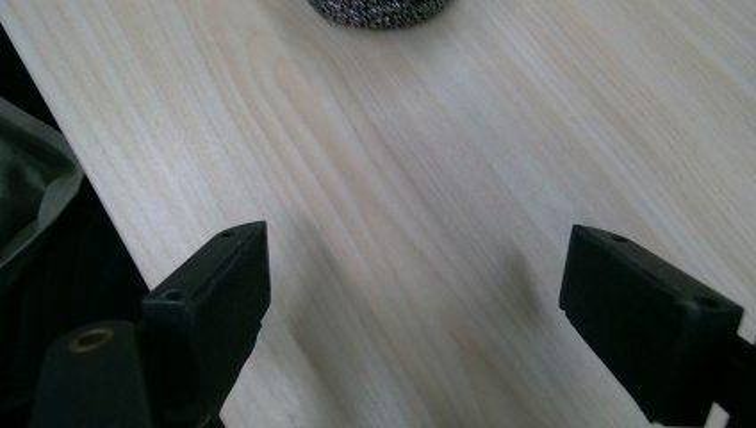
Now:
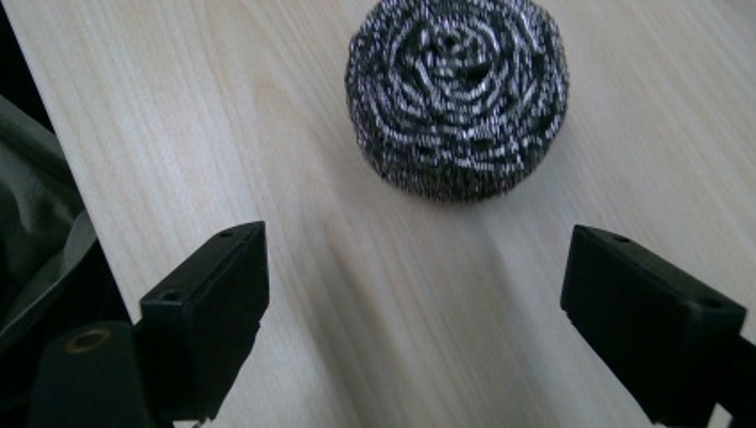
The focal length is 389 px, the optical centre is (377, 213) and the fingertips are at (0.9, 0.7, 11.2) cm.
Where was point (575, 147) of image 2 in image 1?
out of view
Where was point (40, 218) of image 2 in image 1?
[11, 184]
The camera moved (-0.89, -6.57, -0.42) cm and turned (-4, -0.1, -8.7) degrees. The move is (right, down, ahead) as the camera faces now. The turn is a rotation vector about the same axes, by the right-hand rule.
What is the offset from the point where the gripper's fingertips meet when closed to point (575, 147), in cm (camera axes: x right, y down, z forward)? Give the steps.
In image 1: out of view, so can't triangulate
Depth ≈ 13.0 cm
Right of the camera = (x − centre x) × depth / focal length = (575 − 377) × 13.0 / 389 = 6.6 cm
Down from the camera = (y − centre y) × depth / focal length = (147 − 213) × 13.0 / 389 = -2.2 cm
Offset = (right, down, depth) − fingertips = (6.6, -2.2, 13.0) − (0.9, 0.7, 11.2) = (5.7, -2.9, 1.8) cm
Between the fingers? no
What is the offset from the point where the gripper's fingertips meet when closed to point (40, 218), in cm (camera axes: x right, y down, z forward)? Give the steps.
In image 1: (11, 184)
Lens distortion: small
Without the rotation = (11, 184) rotated by (4, 0.1, 8.7) degrees = (18, 101)
Disparity in y = 101 − 218 = -117 px
Pixels from centre = 101 − 213 = -112 px
Depth = (focal length × move down − pixels from centre × move ahead) / disparity = (389 × (-6.57) − (-112) × (-0.42)) / (-117) = (-2555.73 − 47.04) / (-117) = -2602.77 / (-117) = 22.2 cm
Right of the camera ≈ -19.5 cm
Down from the camera ≈ 0.3 cm
Offset = (right, down, depth) − fingertips = (-19.5, 0.3, 22.2) − (0.9, 0.7, 11.2) = (-20.4, -0.4, 11.0) cm
Between the fingers? no
